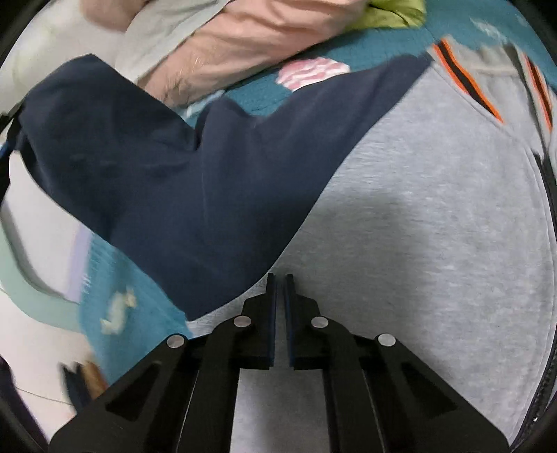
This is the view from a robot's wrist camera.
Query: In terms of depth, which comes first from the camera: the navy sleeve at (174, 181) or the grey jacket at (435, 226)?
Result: the grey jacket
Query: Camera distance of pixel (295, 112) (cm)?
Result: around 15.7 centimeters
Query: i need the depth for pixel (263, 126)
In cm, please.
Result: around 16.9 centimeters
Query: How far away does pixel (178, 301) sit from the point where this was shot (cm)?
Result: around 15.8 centimeters
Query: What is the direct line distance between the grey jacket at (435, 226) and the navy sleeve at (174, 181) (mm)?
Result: around 195 millimeters
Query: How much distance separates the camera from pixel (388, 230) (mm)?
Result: around 102 millimeters
